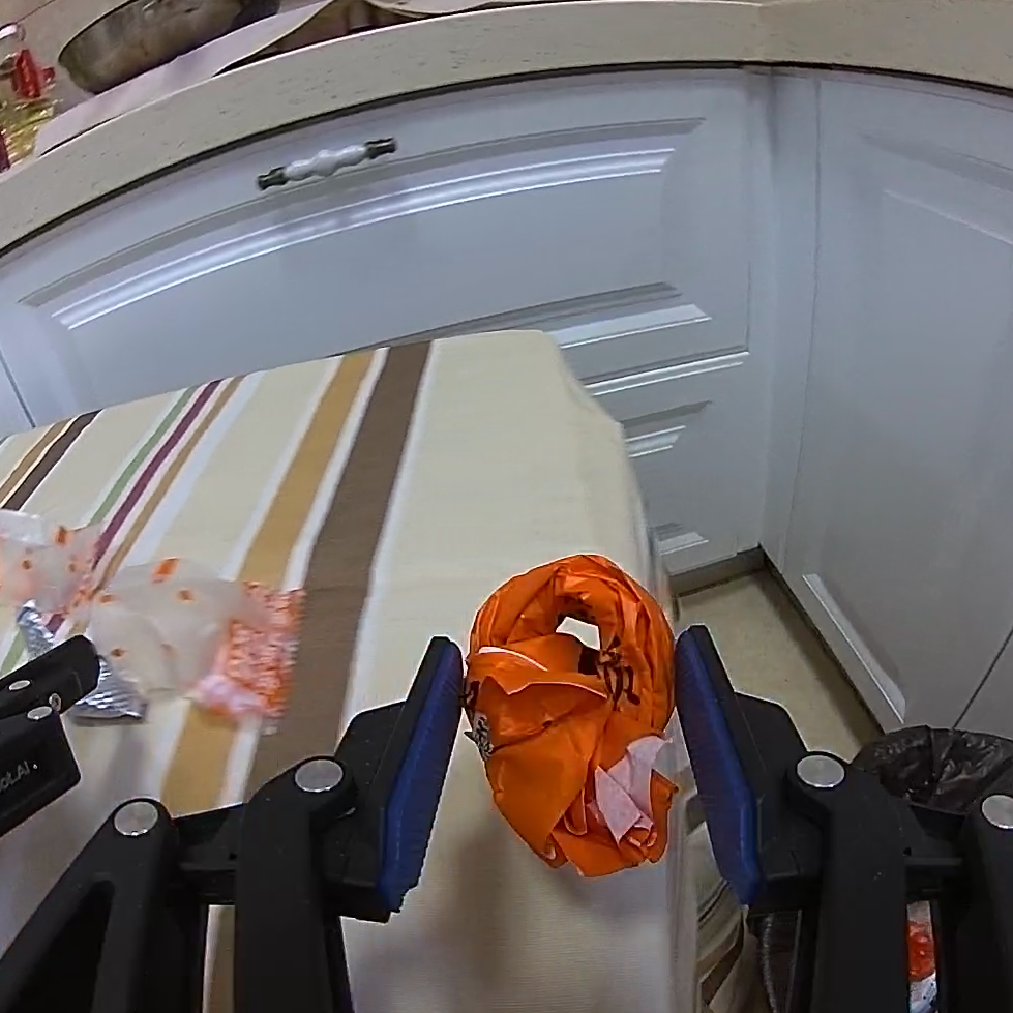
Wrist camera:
Where would you grab the foil wrapper, its right or left side, to pull it in toward the middle of the image? right
If you guide a person sharing the camera's view toward the foil wrapper by clock directions, with 12 straight ahead, is it closer to 3 o'clock or 9 o'clock? 9 o'clock
